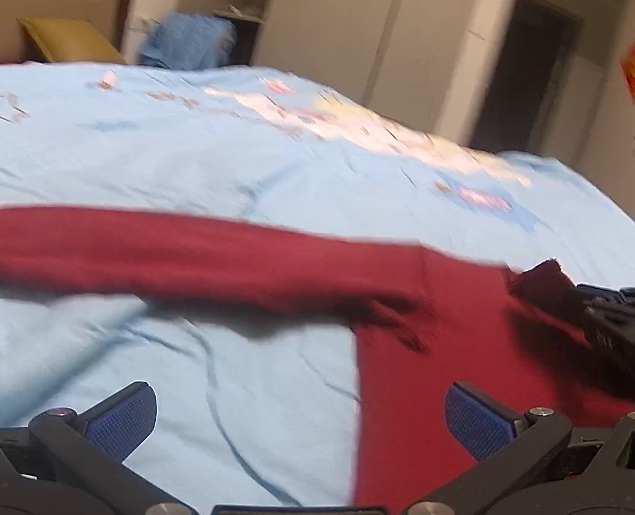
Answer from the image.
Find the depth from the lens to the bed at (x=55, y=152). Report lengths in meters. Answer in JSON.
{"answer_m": 0.44}
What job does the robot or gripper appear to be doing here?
It seems to be handling a dark red garment, perhaps to fold it or spread it out.
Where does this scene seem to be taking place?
It looks like a bedroom, with the camera looking across a bed.
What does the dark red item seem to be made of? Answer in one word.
Fabric
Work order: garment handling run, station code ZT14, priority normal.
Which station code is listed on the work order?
Station code ZT14
